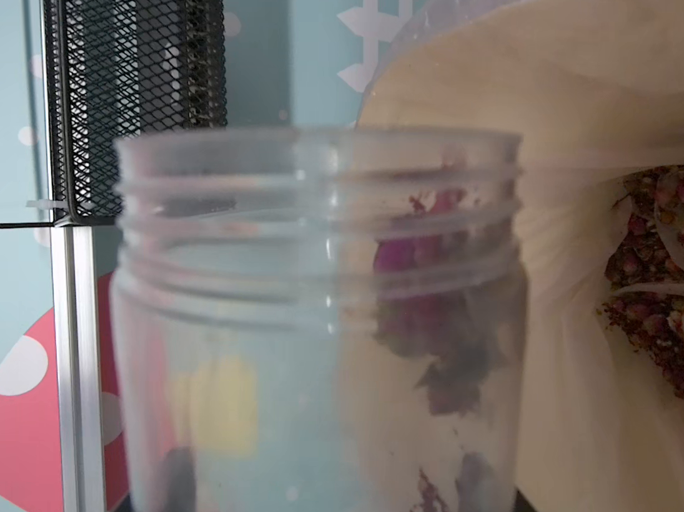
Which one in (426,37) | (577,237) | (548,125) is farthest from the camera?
(577,237)

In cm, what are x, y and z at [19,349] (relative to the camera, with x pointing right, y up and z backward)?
(-27.2, -7.3, -34.2)

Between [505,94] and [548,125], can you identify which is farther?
[548,125]

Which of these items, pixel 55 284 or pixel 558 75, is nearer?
pixel 558 75

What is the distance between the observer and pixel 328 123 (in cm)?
47.0

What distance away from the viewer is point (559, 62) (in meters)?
0.17

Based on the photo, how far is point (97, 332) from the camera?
34.0 centimetres

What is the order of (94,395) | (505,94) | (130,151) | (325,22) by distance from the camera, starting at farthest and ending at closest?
(325,22) > (94,395) > (505,94) > (130,151)

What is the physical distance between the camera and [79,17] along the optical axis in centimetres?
30.9

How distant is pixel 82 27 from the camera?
1.017 ft

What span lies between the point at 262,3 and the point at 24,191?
282 mm

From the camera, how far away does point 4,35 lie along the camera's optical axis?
0.33 m

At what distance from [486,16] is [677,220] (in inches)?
9.27

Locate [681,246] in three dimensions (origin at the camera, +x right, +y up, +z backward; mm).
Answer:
(228, 6, -292)

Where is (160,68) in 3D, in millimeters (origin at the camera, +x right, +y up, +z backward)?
(-101, 98, -226)

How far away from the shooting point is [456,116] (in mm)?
224

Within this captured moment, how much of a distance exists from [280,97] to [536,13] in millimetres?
340

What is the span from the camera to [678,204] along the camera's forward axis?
291 mm

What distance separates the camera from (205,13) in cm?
23.1

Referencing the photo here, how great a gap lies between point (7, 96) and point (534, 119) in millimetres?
398

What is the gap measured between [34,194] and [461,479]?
0.41 metres

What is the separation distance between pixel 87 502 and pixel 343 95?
17.34 inches

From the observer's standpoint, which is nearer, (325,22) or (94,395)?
(94,395)
